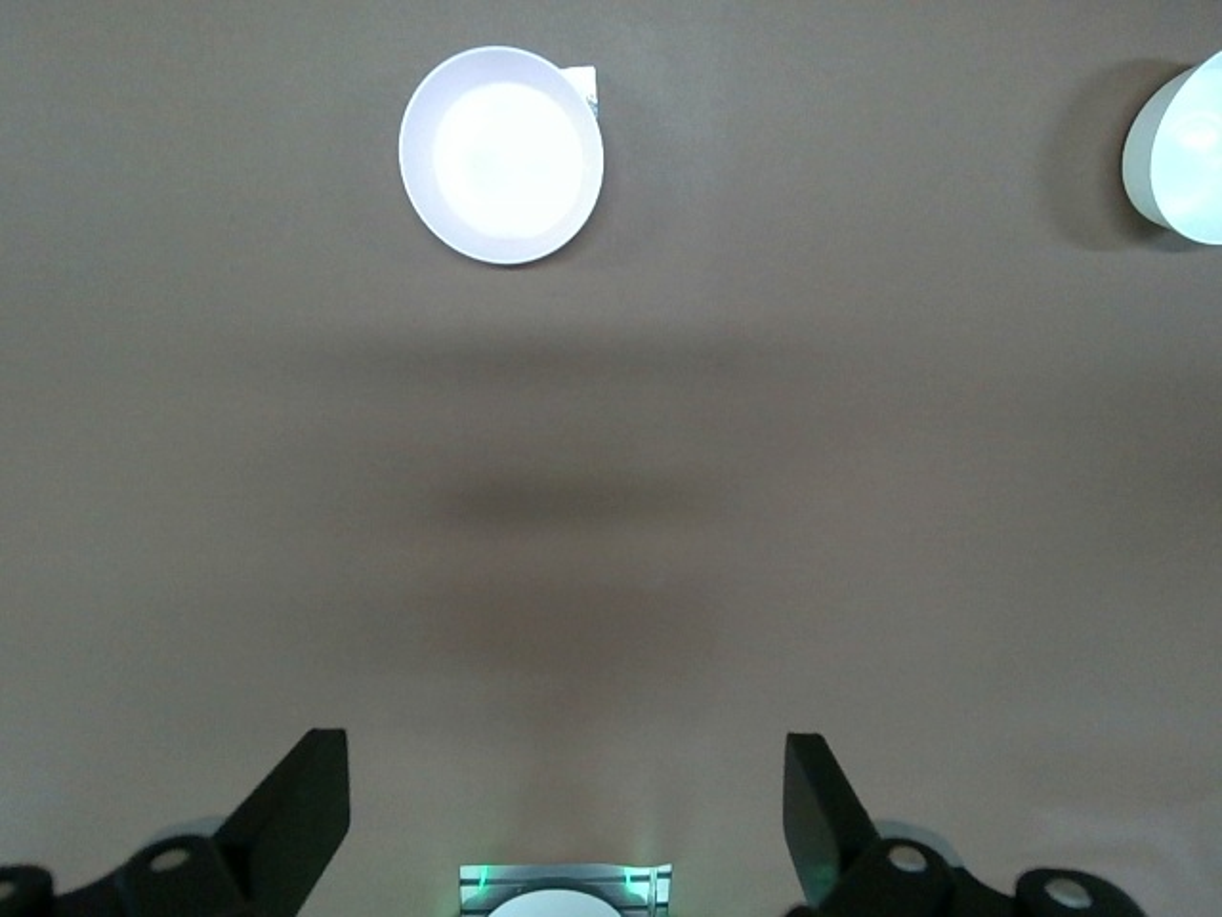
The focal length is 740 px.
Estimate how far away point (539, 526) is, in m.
0.560
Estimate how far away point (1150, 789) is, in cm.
67.6
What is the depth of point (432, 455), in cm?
53.8
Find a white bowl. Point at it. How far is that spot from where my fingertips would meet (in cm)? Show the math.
Where the fingertips would meet: pixel (570, 746), depth: about 16.4 cm
White bowl: pixel (499, 134), depth: about 46.4 cm
Ahead = object depth - fingertip depth = 46.4 - 16.4 = 30.0 cm
Right of the fingertips: about -6.4 cm
Down from the fingertips: about -27.1 cm
Straight-line distance = sqrt(ahead^2 + right^2 + down^2) = sqrt(30.0^2 + (-6.4)^2 + (-27.1)^2) = 40.9 cm
